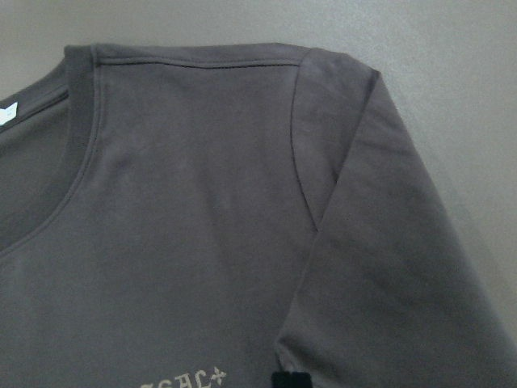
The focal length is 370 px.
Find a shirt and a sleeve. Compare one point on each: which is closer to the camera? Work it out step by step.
Shirt: pixel (223, 214), depth ≈ 20.1 cm
Sleeve: pixel (390, 309), depth ≈ 17.4 cm
Depths: 17.4 < 20.1
Closer: sleeve
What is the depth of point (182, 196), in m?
0.208
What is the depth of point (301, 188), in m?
0.196
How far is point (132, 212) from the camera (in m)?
0.212
